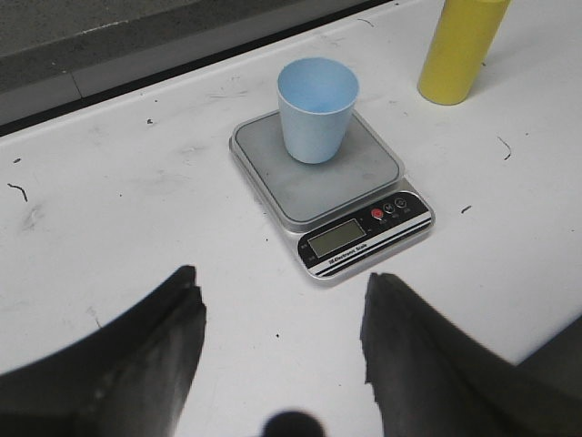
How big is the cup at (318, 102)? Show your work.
True span ≈ 9.9 cm
Opposite edges: (318, 57), (318, 162)
Span in the image = 162 - 57 = 105 px
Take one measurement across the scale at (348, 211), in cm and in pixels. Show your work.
True span ≈ 14.4 cm
Opposite edges: (272, 217), (387, 146)
Span in the image = √((387 - 272)² + (217 - 146)²) = 135 px
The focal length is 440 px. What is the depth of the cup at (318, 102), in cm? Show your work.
Distance = focal length · true span / span in the image = 440 · 9.9 / 105 = 41.5 cm
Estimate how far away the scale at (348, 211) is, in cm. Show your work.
Distance = focal length · true span / span in the image = 440 · 14.4 / 135 = 46.9 cm
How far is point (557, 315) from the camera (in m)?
0.406
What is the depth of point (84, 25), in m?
0.481
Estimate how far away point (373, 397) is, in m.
0.360
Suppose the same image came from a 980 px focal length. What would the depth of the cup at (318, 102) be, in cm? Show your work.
Distance = focal length · true span / span in the image = 980 · 9.9 / 105 = 92.4 cm
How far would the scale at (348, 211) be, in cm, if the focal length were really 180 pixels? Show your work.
Distance = focal length · true span / span in the image = 180 · 14.4 / 135 = 19.2 cm
